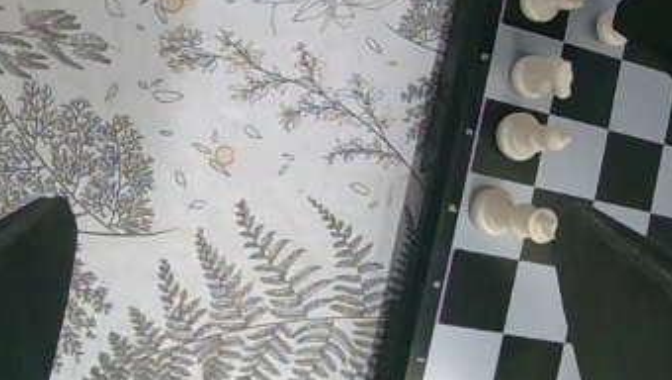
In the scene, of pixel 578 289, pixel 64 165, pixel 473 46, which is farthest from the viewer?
pixel 473 46

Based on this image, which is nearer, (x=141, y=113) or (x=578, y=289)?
(x=578, y=289)

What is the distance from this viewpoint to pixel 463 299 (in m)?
0.357

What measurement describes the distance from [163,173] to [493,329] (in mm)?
152

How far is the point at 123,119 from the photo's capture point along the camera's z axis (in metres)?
0.317

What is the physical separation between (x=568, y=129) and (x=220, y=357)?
17.3cm

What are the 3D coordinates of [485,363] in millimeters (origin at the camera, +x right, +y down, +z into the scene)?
(62, 72, 364)

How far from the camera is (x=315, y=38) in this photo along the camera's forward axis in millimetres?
339

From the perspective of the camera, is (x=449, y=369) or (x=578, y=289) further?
(x=449, y=369)

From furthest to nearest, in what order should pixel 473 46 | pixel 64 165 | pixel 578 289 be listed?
pixel 473 46
pixel 64 165
pixel 578 289

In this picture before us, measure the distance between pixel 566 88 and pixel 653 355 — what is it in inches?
9.33

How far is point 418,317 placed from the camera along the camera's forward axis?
1.151 ft

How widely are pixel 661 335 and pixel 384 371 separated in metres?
0.263

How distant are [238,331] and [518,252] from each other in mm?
121

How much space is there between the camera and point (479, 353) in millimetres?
362

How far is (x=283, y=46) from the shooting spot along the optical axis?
0.335 m

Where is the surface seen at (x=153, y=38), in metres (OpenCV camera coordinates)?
(-0.069, -0.057, 0.317)

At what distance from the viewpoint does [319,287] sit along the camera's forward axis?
1.155 feet

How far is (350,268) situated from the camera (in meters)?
0.356

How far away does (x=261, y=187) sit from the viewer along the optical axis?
0.339m

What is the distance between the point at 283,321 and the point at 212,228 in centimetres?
4.9

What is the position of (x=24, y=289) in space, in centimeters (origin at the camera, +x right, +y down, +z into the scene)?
(-4.5, 1.4, 12.3)
